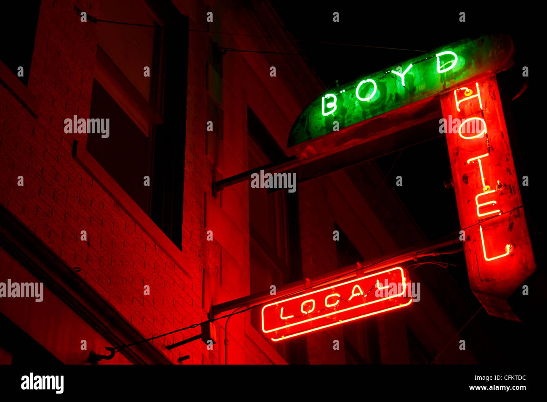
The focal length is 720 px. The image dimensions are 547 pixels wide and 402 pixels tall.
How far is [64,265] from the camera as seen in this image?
236 inches

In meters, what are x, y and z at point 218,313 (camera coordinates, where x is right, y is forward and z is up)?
(-0.63, 8.19, -1.29)

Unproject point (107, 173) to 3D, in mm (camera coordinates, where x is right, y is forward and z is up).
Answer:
(-1734, 7496, 289)

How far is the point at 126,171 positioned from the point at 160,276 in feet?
4.75

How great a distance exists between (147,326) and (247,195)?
3.53m

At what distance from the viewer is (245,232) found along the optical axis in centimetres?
973

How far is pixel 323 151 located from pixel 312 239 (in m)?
3.17

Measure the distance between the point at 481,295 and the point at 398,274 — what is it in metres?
0.84

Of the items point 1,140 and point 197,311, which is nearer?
point 1,140

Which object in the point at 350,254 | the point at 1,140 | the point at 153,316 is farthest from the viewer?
the point at 350,254

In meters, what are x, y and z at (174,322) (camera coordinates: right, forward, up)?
(-1.04, 7.48, -1.27)

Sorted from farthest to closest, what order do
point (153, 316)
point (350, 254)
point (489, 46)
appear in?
1. point (350, 254)
2. point (489, 46)
3. point (153, 316)

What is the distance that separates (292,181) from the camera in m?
9.66

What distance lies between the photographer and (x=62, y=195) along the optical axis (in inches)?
255

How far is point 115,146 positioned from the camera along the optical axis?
321 inches

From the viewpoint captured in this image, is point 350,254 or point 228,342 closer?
point 228,342

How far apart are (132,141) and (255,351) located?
9.99 feet

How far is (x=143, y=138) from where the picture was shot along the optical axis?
8945mm

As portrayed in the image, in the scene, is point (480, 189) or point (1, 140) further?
point (480, 189)

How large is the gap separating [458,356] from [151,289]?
12332mm

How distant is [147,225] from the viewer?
25.0ft

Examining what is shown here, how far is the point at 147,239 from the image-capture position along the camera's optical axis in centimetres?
758

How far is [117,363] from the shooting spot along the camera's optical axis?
6.36 m
